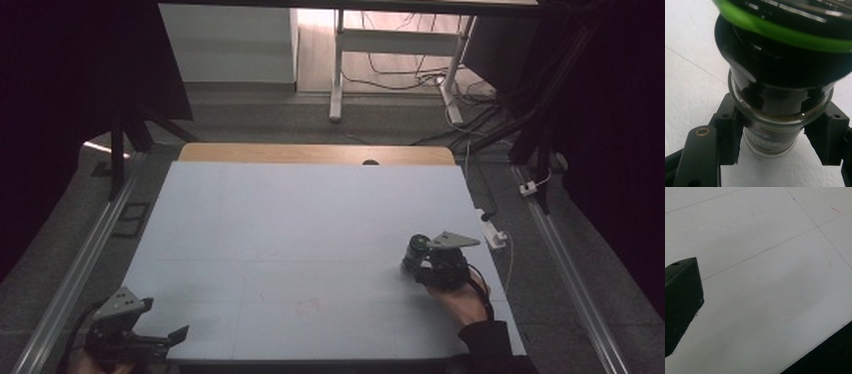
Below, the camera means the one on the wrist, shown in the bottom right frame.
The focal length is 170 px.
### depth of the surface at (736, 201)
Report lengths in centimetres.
20.9 centimetres

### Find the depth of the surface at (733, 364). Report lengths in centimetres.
14.0 centimetres

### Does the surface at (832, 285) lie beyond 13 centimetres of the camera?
Yes

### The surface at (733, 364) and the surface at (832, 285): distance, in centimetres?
12.0 centimetres

